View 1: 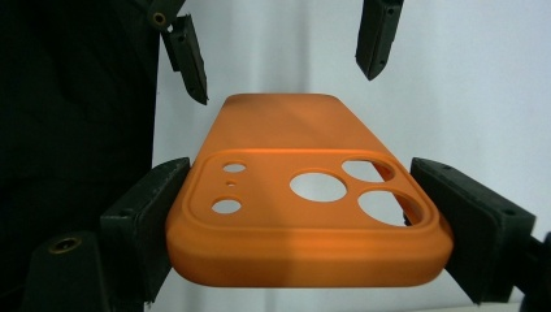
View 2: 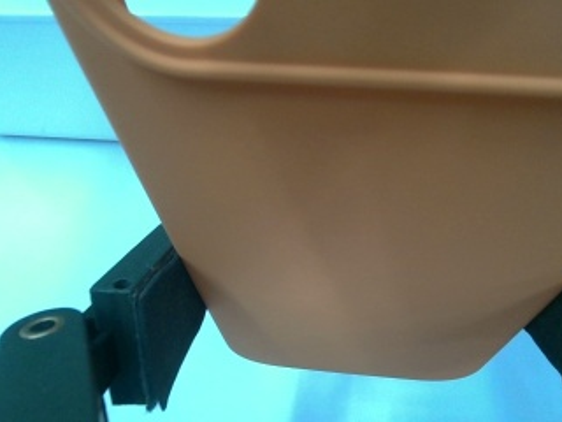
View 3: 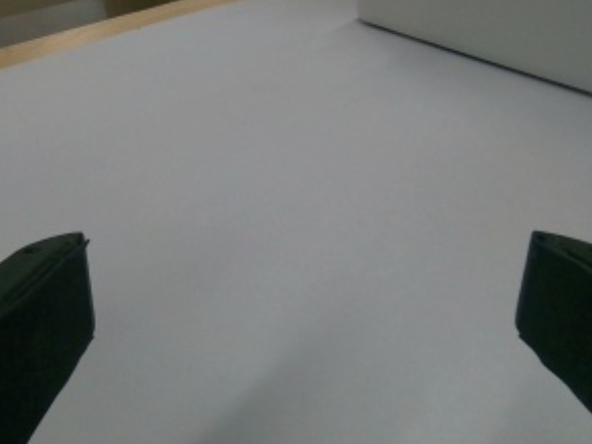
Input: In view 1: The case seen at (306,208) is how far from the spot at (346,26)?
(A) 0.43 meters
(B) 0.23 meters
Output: B
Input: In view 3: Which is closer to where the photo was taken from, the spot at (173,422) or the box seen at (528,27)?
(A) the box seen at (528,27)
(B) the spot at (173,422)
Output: B
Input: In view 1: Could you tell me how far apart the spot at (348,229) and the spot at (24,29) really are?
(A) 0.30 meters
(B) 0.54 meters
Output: A
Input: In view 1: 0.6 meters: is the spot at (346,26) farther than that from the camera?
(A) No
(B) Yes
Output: A
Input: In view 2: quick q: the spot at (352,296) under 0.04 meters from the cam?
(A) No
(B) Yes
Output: A
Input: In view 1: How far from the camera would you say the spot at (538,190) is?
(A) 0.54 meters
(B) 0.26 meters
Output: B
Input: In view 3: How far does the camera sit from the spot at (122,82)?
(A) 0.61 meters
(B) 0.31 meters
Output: B
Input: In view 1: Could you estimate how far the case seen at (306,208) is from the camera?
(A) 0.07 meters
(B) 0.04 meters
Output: A
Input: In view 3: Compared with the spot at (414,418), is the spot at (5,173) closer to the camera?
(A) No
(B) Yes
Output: A
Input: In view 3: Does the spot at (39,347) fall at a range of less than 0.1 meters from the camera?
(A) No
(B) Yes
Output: B
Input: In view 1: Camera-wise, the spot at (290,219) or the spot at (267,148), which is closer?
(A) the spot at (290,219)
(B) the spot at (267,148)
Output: A
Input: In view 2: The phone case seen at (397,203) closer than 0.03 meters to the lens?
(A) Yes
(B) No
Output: B
